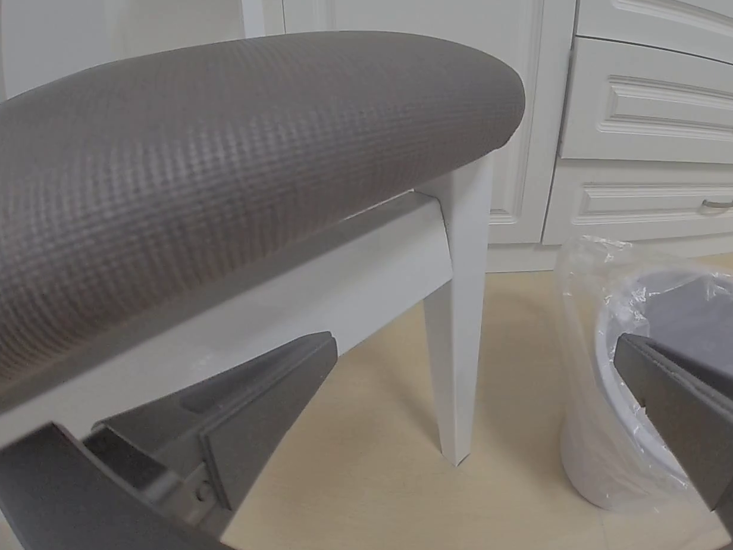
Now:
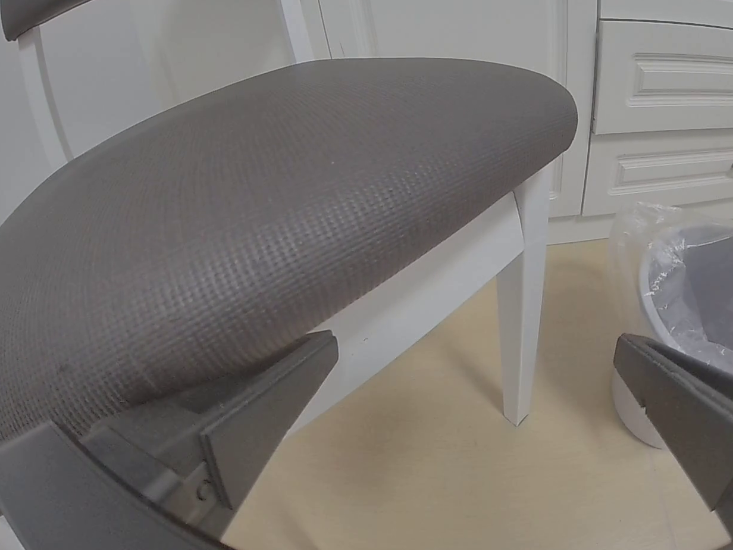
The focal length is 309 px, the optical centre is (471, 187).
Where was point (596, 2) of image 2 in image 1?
[573, 17]
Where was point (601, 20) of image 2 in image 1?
[577, 37]
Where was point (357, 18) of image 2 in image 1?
[319, 10]
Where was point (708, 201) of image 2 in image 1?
[676, 236]
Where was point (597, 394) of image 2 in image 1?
[545, 438]
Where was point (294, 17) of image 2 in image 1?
[251, 0]
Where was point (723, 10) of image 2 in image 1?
[705, 39]
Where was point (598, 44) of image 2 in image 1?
[572, 62]
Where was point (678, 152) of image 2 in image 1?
[648, 184]
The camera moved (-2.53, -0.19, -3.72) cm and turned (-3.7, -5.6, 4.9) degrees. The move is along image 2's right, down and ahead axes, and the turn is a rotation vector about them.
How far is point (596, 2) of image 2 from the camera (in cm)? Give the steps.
In image 1: (573, 17)
Lens distortion: too large to triangulate
Depth ≈ 38.5 cm
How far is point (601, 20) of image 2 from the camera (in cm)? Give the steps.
In image 1: (577, 37)
Lens distortion: too large to triangulate
Depth ≈ 39.4 cm
